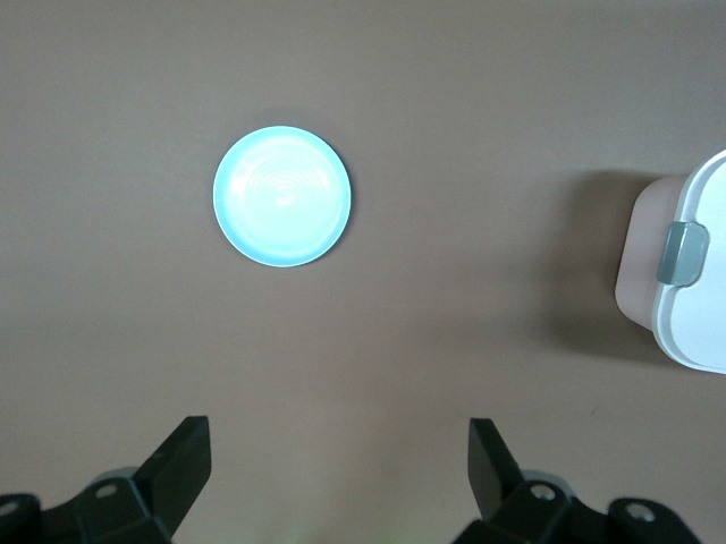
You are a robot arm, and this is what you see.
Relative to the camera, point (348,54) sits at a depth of 57.1 centimetres.
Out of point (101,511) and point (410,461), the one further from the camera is point (410,461).
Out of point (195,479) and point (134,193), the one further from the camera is point (134,193).
